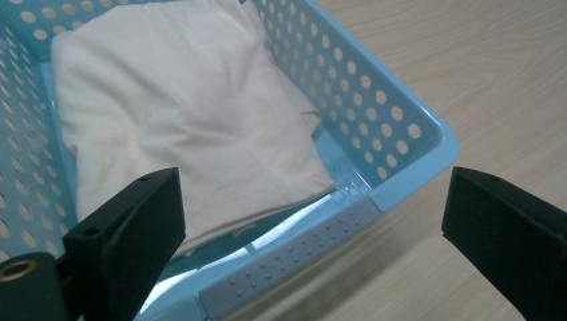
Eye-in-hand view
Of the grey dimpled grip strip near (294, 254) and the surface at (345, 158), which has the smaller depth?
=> grey dimpled grip strip near (294, 254)
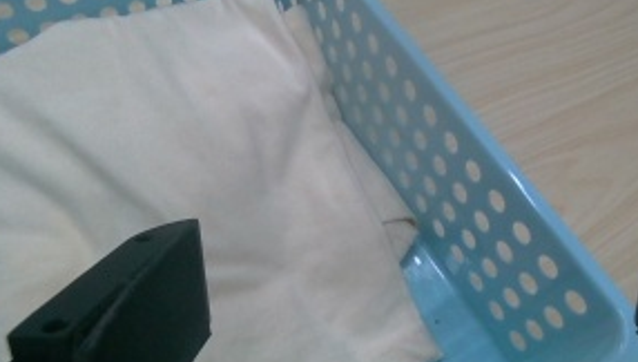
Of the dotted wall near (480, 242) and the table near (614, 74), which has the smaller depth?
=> dotted wall
